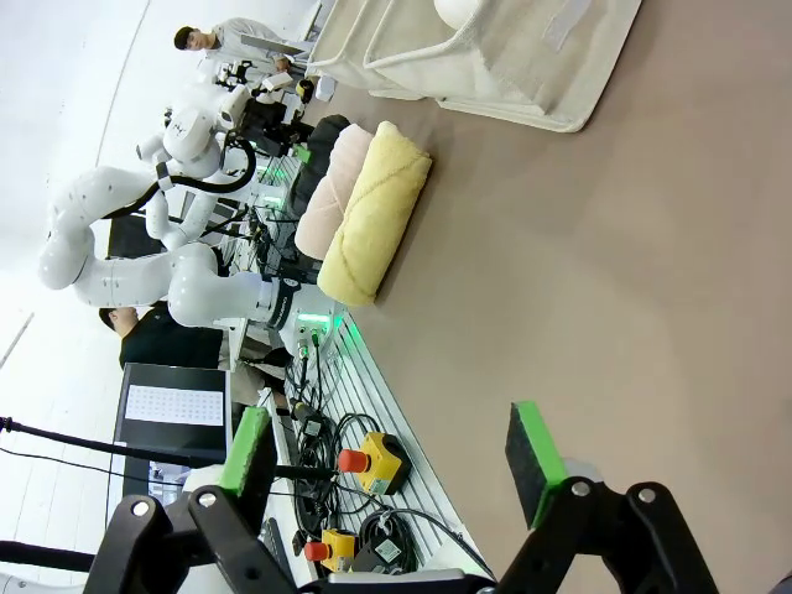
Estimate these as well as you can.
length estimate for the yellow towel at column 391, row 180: 21.6 centimeters
